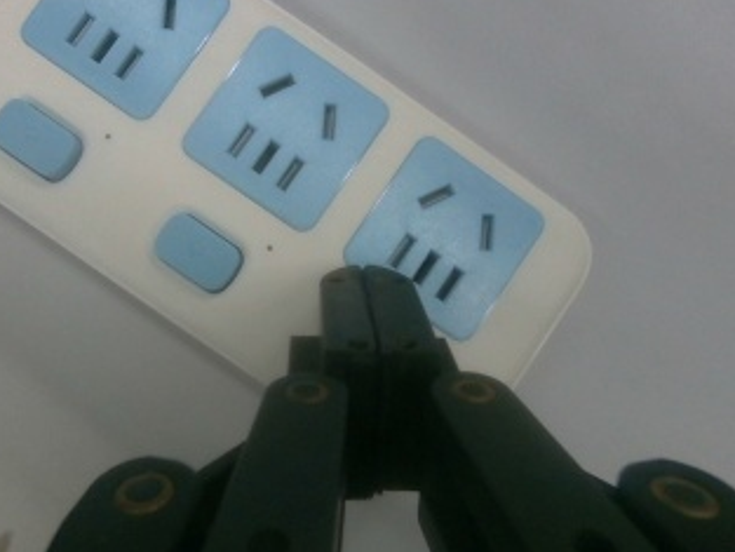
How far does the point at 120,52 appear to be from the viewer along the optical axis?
10.5 centimetres

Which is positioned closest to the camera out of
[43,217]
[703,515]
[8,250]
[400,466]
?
[703,515]

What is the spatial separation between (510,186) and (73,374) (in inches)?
4.73

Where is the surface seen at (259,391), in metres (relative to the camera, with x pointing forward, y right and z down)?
(0.136, -0.030, 0.031)

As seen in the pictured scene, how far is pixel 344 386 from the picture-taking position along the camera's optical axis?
72 mm

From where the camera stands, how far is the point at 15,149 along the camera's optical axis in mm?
100

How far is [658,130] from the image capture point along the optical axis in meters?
0.154

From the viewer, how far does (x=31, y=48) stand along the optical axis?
0.335 feet

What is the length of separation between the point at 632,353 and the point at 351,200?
0.096 metres

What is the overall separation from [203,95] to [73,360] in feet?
0.258

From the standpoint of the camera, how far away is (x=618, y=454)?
0.495 ft

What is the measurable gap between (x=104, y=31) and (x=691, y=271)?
16.5 centimetres

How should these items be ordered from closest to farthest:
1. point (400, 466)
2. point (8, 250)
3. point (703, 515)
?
point (703, 515) → point (400, 466) → point (8, 250)

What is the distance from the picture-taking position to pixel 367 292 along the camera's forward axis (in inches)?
3.43

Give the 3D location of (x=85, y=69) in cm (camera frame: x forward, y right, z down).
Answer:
(10.4, -6.1, -4.5)

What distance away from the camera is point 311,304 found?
11.0 centimetres

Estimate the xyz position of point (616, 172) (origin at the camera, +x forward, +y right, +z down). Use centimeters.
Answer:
(15.2, 7.0, -2.9)

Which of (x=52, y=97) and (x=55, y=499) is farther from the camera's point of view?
(x=55, y=499)

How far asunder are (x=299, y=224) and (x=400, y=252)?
0.075 feet

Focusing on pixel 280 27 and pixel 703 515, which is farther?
pixel 280 27

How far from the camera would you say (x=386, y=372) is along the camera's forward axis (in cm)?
7.6

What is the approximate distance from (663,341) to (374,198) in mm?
99

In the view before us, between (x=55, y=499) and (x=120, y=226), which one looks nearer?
(x=120, y=226)
